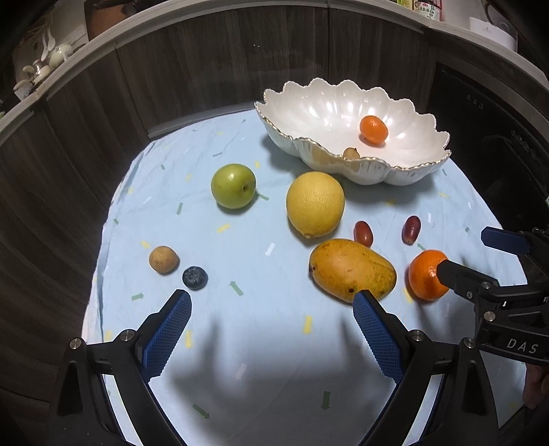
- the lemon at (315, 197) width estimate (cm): 5.2
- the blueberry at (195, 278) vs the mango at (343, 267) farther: blueberry
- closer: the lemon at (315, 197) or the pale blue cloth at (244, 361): pale blue cloth
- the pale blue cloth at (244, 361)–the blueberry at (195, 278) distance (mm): 81
